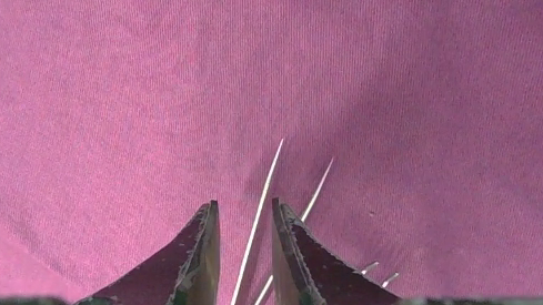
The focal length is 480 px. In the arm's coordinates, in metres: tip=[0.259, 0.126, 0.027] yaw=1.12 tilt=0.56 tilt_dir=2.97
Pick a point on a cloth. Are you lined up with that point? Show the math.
Cloth: at (63, 52)
Going straight down, the gripper lands at: (253, 190)
Gap right in the image ≈ -0.063 m
Gap up in the image ≈ 0.046 m
Image right, in the arm's axes = (cos(yaw), sin(yaw)) = (cos(1.12), sin(1.12)) = (0.436, 0.900)
Image up, in the arm's axes = (-sin(yaw), cos(yaw)) = (-0.900, 0.436)
Move = gap right × image right + gap up × image up = -0.063 × (0.436, 0.900) + 0.046 × (-0.900, 0.436) = (-0.069, -0.037) m
Target = tip + move = (0.259, 0.126) + (-0.069, -0.037) = (0.190, 0.089) m
Length of the move = √((-0.069)² + (-0.037)²) = 0.078 m
Lined up (within 0.02 m)? 0.078 ≥ 0.02, so no
